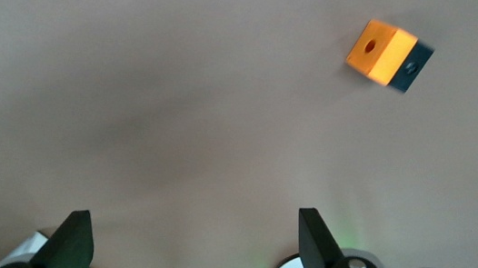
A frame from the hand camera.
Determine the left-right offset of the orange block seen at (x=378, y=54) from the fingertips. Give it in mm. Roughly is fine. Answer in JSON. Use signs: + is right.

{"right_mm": 230}

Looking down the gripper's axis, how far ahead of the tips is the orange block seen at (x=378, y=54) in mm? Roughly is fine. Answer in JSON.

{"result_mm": 318}

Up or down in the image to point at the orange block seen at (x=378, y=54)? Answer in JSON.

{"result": "up"}

